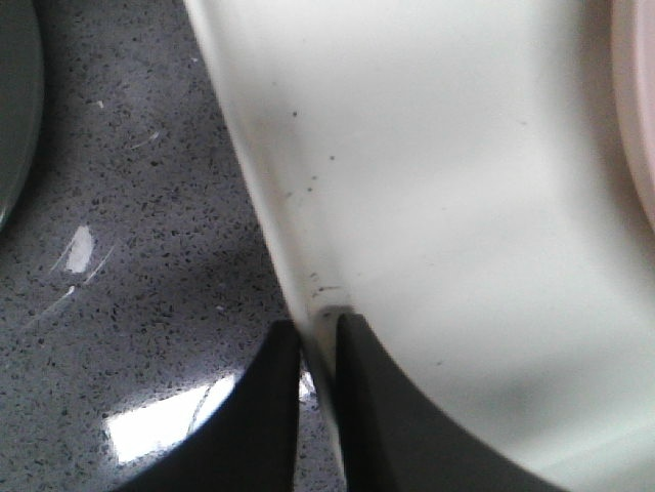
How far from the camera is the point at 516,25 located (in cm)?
13.0

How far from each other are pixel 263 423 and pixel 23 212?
0.204m

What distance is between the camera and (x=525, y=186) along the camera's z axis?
0.443 feet

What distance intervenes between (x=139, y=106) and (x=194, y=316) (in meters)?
0.102

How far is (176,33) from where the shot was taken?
0.243 meters

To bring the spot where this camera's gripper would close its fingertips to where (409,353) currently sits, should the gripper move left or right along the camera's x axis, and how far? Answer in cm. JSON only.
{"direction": "right", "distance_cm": 2.5}

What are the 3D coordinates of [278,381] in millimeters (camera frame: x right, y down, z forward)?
(-7, 27, 86)

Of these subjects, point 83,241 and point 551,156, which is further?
point 83,241

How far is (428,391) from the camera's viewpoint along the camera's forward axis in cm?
14.0

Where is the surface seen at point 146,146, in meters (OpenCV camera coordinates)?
(-0.080, -0.036, 0.238)

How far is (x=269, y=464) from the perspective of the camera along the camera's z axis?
63mm

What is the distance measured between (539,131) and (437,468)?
9.9 centimetres

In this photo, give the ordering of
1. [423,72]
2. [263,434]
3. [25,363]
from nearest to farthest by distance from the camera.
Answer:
[263,434] < [423,72] < [25,363]

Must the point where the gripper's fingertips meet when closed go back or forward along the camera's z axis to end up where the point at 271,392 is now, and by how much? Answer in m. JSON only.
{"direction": "back", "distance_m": 0.038}

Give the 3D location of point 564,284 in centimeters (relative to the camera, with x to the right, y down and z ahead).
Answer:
(6.7, 1.7, 13.9)

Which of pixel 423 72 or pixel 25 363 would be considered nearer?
pixel 423 72

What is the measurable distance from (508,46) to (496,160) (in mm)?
29

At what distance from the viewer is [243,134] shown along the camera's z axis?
133mm

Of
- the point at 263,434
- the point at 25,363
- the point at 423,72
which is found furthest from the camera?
the point at 25,363

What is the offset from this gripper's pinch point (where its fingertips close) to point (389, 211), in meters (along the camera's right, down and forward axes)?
(0.019, -0.033, 0.011)

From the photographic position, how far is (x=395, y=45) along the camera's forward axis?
127 millimetres

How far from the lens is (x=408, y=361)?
0.138m

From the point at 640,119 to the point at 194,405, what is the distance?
202 millimetres

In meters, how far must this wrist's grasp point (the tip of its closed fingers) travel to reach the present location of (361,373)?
0.031

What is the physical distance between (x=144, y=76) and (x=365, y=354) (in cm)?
19.5

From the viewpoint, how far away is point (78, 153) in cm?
23.5
